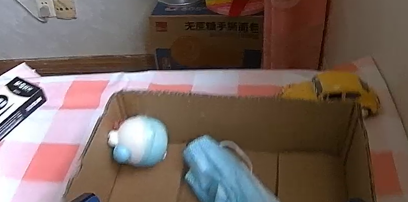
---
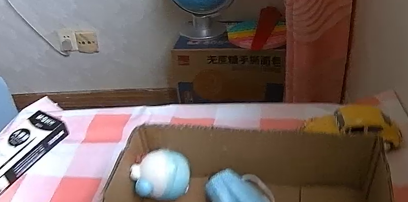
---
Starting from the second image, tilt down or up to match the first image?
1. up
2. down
2
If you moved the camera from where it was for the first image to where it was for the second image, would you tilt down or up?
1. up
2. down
1
